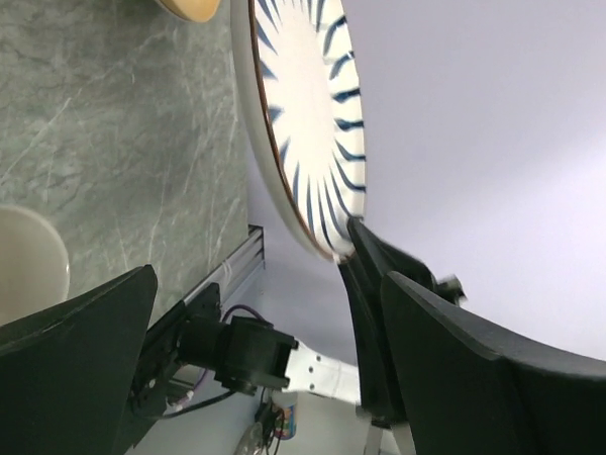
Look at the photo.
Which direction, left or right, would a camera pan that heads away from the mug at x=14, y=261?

right

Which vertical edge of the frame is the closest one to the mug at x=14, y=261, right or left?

left

